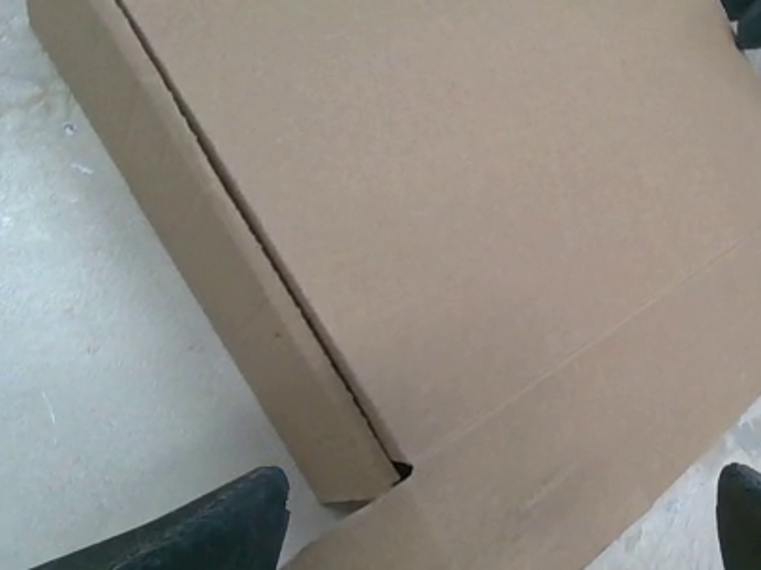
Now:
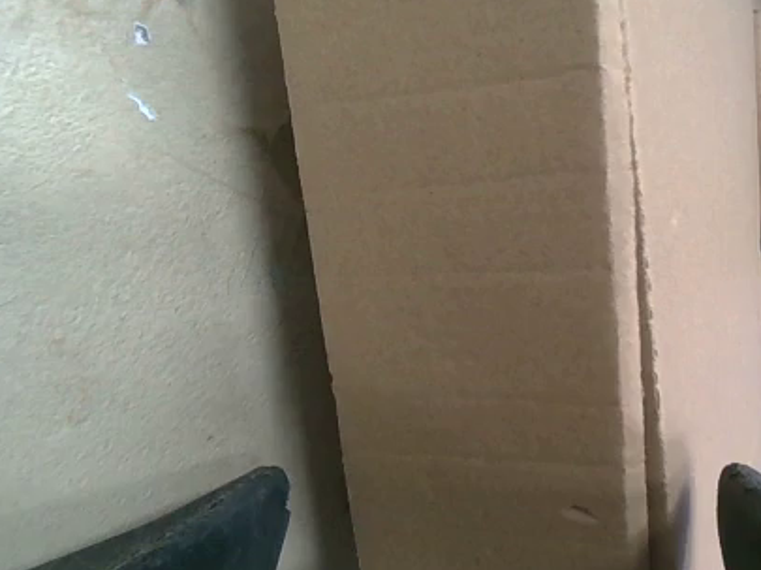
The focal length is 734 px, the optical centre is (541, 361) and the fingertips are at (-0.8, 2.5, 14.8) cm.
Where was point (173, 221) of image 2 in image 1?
[124, 226]
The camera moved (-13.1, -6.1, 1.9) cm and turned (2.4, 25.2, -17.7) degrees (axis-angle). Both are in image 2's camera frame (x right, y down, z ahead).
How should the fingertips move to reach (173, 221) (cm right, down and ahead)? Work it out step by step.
Same point in image 1: (124, 226)
Lens distortion: small
Without the rotation = (124, 226) rotated by (-2.4, -25.2, 17.7) degrees = (-375, -37)
Parallax in x = -375 − 173 = -548 px
Pixels from centre = -375 − 541 = -916 px
Depth = (focal length × move right − pixels from centre × move ahead) ÷ parallax = (734 × (-13.1) − (-916) × 1.9) ÷ (-548) = (-9615.4 − (-1740.4)) ÷ (-548) = -7875 ÷ (-548) = 14.4 cm
Right of the camera = (x − centre x) × depth ÷ focal length = (173 − 541) × 14.4 ÷ 734 = -7.2 cm
Down from the camera = (y − centre y) × depth ÷ focal length = (221 − 361) × 14.4 ÷ 734 = -2.7 cm
From the fingertips = (right, down, depth) − fingertips = (-7.2, -2.7, 14.4) − (-0.8, 2.5, 14.8) = (-6.4, -5.2, -0.4) cm
Between the fingers? no
